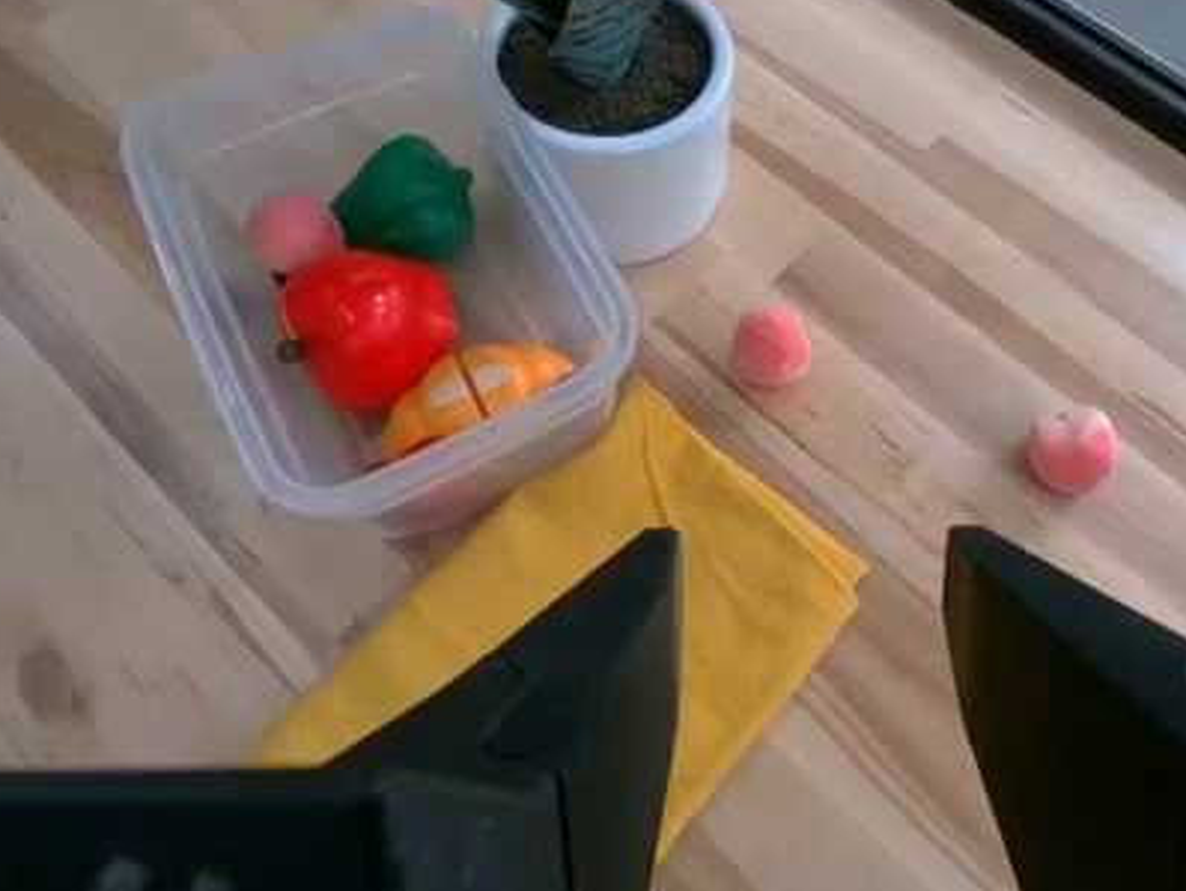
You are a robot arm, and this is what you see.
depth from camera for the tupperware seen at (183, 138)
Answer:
33.3 cm
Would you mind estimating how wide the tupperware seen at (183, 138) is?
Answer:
12.4 cm
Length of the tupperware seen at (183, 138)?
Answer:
17.4 cm
